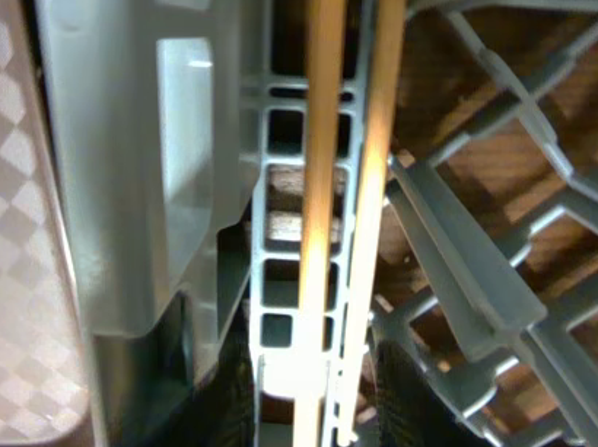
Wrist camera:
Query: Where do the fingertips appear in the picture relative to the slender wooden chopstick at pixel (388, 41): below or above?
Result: Below.
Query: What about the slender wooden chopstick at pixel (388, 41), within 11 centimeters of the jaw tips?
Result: Yep.
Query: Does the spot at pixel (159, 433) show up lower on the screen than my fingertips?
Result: Yep.
